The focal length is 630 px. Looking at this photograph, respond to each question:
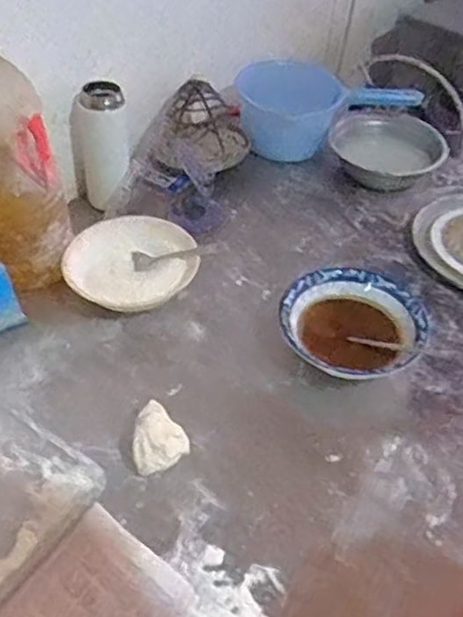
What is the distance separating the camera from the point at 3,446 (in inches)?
22.37

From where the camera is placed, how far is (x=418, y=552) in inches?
23.99

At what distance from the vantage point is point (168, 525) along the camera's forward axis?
0.627 m

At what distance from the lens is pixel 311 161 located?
1083mm

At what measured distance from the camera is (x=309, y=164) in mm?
1086

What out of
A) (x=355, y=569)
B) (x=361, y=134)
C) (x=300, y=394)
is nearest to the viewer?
(x=355, y=569)

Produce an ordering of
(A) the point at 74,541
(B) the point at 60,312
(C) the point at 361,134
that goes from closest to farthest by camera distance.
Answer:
(A) the point at 74,541
(B) the point at 60,312
(C) the point at 361,134

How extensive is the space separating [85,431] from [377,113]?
771 mm

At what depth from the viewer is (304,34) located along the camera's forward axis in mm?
1354

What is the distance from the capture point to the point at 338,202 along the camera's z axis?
3.384ft

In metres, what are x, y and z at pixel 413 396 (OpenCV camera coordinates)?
(0.216, 0.105, 0.743)

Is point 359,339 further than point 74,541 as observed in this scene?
Yes

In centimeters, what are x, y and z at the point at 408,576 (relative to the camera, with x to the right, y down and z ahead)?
(16.6, 25.0, 59.2)

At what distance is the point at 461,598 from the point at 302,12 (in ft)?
3.763

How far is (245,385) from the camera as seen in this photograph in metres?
0.749

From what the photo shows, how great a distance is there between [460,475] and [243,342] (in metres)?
0.298

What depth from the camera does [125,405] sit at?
2.376ft

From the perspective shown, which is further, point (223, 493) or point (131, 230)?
point (131, 230)

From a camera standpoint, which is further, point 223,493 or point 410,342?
point 410,342

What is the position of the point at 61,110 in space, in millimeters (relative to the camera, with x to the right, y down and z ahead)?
(-242, -283, 905)

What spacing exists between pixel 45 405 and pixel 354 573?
1.224 feet

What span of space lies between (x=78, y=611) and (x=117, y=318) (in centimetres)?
37.8

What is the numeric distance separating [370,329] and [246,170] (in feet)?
1.366
